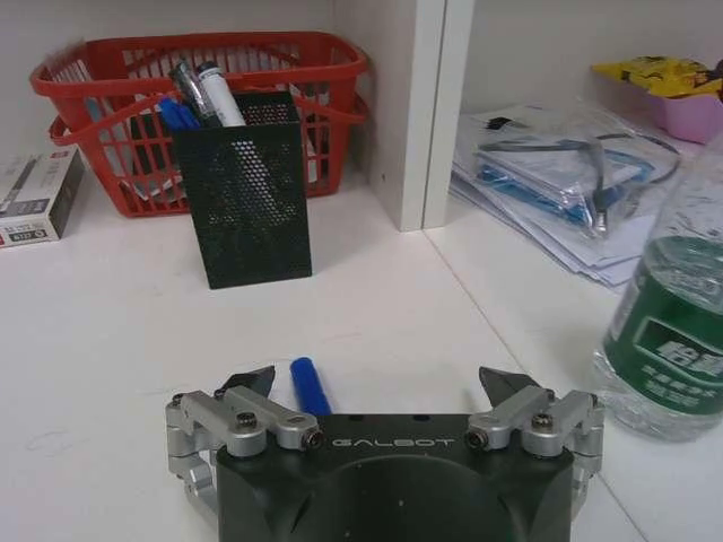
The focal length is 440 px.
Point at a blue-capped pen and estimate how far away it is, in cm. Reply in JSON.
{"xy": [307, 387], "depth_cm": 22.2}
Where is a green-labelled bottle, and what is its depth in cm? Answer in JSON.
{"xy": [667, 340], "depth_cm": 17.8}
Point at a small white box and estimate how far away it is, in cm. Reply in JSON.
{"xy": [34, 195], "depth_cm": 36.4}
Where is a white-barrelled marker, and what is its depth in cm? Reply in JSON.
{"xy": [220, 95], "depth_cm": 28.2}
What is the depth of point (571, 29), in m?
0.541
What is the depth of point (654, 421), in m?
0.204
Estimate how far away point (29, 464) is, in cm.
20.0
